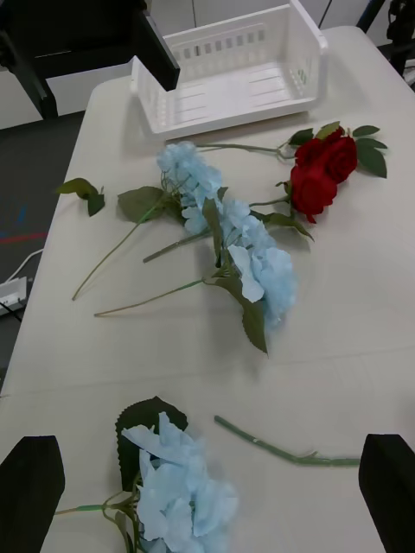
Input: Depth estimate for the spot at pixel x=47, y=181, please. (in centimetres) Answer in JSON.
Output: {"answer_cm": 209}
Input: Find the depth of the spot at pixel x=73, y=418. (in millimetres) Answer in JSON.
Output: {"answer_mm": 415}
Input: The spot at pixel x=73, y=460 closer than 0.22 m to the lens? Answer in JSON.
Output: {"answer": false}
